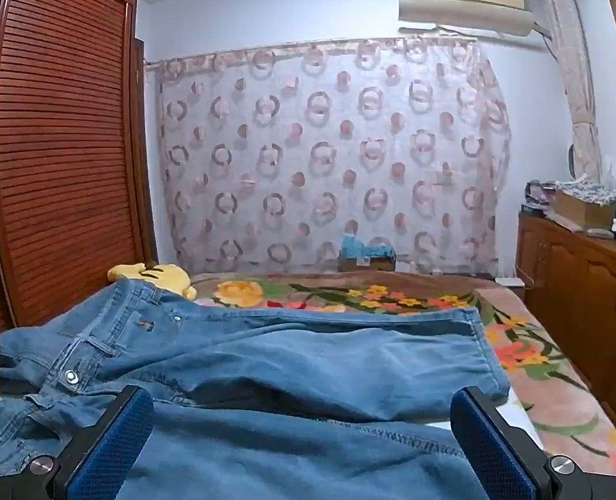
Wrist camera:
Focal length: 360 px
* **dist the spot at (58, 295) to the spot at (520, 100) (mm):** 2534
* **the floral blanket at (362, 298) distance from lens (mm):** 1294
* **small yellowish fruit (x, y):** not in view
